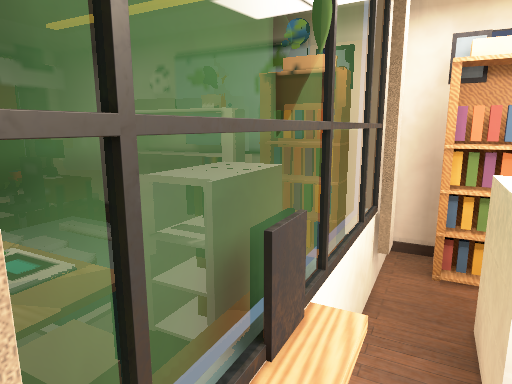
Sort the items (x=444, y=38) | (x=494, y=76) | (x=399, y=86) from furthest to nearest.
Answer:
(x=444, y=38) > (x=494, y=76) > (x=399, y=86)

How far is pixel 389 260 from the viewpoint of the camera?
4283 mm

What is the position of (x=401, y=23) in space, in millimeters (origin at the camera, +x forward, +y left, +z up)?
(2877, -1196, 1385)

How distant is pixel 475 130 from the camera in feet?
11.213

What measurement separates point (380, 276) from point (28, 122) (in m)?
3.906

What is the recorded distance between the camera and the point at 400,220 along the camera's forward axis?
14.880ft

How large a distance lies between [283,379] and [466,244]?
3.289 metres

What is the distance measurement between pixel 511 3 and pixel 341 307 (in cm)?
371.9

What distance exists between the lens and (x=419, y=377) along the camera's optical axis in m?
2.289

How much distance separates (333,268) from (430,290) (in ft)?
7.101

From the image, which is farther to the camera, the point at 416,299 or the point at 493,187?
the point at 416,299

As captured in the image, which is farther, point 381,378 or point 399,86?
point 399,86

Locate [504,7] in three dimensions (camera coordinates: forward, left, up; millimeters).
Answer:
(3699, -2627, 1951)

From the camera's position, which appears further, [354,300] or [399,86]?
[399,86]

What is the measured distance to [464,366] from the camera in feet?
7.852

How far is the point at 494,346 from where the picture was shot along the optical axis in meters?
1.962

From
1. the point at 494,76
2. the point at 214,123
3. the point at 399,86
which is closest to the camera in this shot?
the point at 214,123

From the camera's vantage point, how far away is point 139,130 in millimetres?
591

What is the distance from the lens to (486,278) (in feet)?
7.988

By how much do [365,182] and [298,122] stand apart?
1474 mm

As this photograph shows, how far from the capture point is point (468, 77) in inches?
140.97

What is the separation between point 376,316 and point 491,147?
6.274 feet

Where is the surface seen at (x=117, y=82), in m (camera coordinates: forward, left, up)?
(0.543, 0.215, 0.170)
